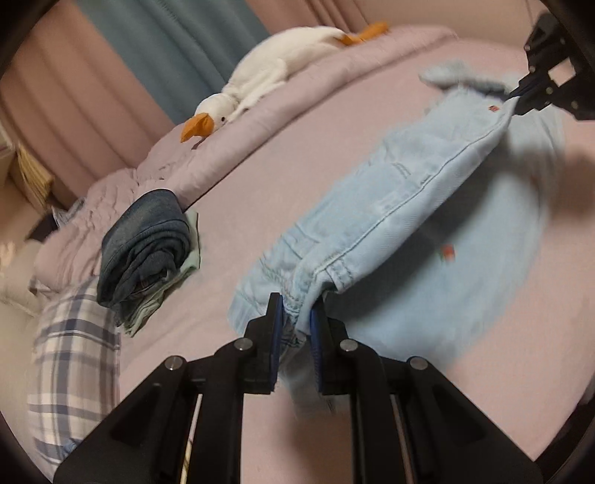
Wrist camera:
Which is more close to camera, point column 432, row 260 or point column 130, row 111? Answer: It's point column 432, row 260.
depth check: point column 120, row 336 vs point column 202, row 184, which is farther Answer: Point column 202, row 184 is further away.
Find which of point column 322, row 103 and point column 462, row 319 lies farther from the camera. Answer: I think point column 322, row 103.
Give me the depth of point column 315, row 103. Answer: Depth: 487 millimetres.
